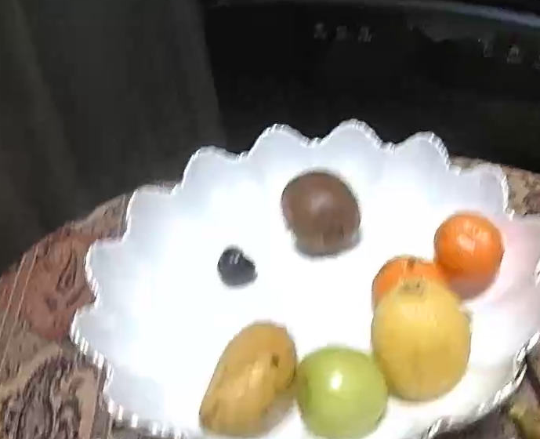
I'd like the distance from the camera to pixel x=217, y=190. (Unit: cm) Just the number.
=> 37.8
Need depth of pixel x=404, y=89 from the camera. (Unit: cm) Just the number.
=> 51.7
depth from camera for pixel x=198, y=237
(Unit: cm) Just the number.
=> 36.0
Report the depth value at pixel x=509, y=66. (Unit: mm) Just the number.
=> 429
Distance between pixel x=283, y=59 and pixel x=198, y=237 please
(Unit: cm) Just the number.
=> 31.6
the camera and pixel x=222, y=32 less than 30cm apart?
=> No
